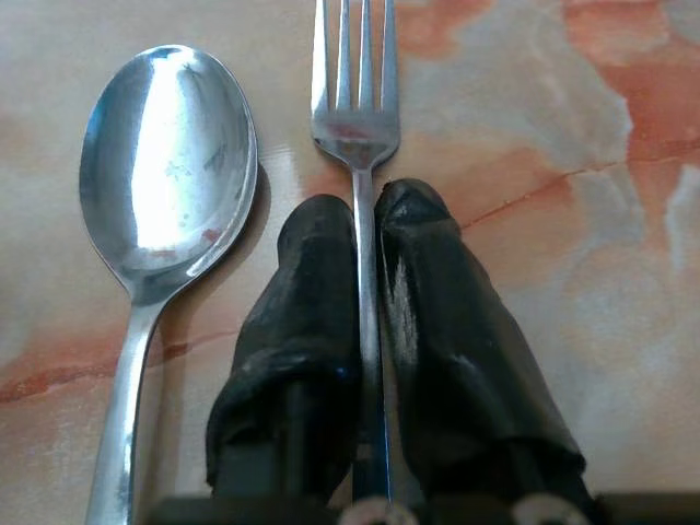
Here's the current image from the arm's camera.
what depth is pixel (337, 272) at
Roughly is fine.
Approximately 8 centimetres.

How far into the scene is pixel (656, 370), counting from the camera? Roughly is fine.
Looks like 9 centimetres.

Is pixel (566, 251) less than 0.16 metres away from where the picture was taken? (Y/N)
Y

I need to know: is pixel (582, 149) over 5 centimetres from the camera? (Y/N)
Y

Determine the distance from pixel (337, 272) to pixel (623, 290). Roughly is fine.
Close to 7 centimetres.

